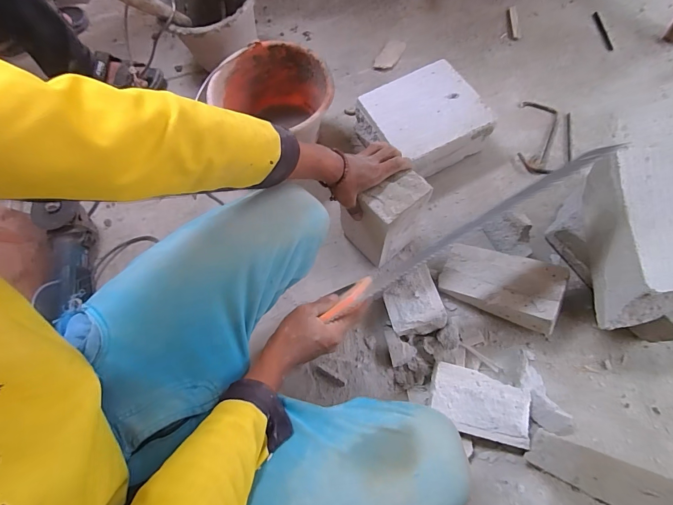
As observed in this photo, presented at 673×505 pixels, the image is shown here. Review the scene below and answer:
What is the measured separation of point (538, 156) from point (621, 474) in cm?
61.5

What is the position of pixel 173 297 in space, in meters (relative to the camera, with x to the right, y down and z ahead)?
(-0.189, 0.052, 0.412)

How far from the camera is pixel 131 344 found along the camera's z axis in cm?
40.0

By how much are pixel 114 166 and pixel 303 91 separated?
0.624m

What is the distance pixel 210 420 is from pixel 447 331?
433 mm

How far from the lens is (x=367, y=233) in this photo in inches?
24.47

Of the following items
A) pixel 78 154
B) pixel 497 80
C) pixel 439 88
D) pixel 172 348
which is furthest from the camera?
pixel 497 80

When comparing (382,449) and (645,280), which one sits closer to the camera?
(382,449)

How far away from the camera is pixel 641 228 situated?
514 millimetres

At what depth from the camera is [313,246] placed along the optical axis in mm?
467

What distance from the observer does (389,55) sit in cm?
90.9

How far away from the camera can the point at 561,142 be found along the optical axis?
0.806 m

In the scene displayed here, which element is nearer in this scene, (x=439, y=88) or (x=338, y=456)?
(x=338, y=456)

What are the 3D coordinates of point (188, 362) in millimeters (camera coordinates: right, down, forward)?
(-171, 127, 411)

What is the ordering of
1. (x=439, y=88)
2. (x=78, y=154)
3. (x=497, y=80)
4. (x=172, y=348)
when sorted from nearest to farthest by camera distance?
1. (x=78, y=154)
2. (x=172, y=348)
3. (x=439, y=88)
4. (x=497, y=80)

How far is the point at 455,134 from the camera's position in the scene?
70.3 centimetres

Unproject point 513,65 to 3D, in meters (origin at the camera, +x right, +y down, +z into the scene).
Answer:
(0.440, -0.466, 0.883)

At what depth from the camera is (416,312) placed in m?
0.641

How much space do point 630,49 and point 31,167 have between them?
123.3 centimetres

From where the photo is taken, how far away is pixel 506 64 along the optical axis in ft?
2.907

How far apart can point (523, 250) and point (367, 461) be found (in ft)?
1.653

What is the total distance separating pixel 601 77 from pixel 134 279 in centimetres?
108.5

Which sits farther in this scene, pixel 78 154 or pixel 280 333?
pixel 280 333
